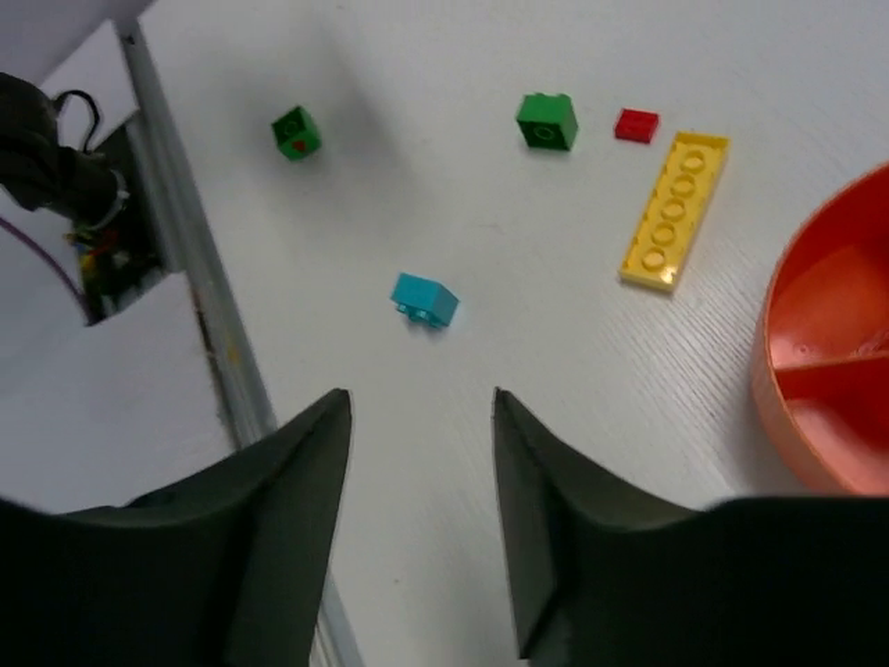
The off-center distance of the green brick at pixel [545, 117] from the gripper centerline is 0.068 m to the right.
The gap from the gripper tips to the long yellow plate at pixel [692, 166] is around 0.258 m.
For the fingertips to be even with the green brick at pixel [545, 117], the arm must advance 0.246 m.
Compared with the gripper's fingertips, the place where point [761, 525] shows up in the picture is lower.
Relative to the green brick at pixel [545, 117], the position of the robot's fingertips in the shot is lower.
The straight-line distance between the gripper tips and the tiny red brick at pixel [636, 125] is 0.275 m.
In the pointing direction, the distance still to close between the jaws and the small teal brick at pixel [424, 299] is 0.154 m.
